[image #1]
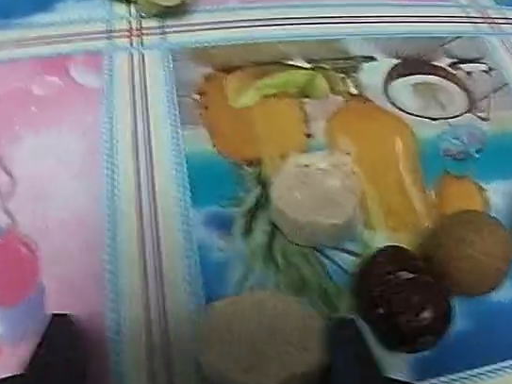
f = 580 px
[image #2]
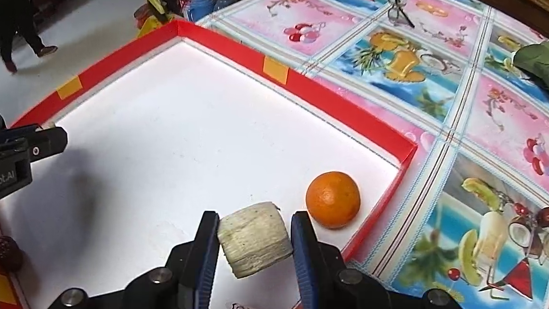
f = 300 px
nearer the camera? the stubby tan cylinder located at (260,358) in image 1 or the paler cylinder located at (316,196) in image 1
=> The stubby tan cylinder.
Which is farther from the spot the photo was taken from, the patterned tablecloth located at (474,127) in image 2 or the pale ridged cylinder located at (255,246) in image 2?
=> The patterned tablecloth.
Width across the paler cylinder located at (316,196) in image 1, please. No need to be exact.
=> 2 centimeters.
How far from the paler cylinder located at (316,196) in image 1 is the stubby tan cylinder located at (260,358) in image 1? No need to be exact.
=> 4 centimeters.
